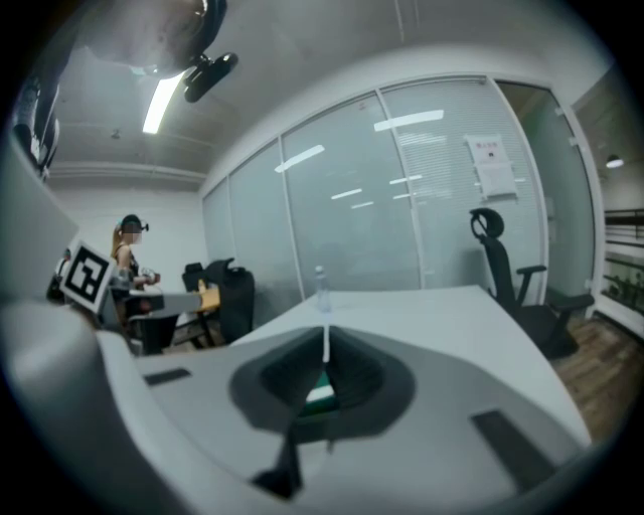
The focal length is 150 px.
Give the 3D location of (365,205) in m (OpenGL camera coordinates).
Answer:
(0.311, 0.377, -1.125)

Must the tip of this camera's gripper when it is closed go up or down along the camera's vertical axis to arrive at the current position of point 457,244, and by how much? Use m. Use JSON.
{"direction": "up", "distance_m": 0.117}

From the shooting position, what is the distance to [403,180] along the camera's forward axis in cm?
97.0

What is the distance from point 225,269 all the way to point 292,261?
81.1 centimetres

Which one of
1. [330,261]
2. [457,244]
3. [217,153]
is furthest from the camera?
[217,153]

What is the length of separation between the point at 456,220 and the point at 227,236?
2.69 metres

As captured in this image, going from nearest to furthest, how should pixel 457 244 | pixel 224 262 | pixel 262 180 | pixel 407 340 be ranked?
pixel 407 340
pixel 224 262
pixel 457 244
pixel 262 180

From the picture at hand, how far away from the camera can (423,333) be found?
41.7 cm

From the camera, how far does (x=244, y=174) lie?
176.3 cm

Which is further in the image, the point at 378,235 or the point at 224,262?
the point at 378,235

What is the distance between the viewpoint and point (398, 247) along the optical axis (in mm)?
1050

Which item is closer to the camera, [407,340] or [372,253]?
[407,340]

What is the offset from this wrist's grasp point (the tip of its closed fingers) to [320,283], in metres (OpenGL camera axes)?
(-0.019, -0.089, -0.624)

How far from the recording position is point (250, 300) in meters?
0.74

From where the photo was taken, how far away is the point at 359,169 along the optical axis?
43.47 inches

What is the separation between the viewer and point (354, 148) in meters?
1.09

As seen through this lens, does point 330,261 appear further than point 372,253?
Yes

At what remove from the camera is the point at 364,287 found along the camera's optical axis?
1208 mm

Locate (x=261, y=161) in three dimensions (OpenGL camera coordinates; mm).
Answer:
(-789, 1133, -1595)

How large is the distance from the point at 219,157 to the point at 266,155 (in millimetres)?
1377

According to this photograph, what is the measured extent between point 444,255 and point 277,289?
164.4 cm

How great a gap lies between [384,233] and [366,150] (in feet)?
2.27

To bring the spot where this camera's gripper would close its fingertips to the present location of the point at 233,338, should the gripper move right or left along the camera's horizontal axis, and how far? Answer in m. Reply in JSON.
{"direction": "left", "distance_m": 0.579}

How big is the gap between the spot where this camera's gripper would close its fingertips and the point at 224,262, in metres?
0.85

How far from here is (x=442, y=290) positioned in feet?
2.24

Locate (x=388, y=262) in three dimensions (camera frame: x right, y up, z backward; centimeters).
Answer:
(47.8, -6.0, -109.6)

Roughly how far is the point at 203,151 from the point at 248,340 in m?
3.86
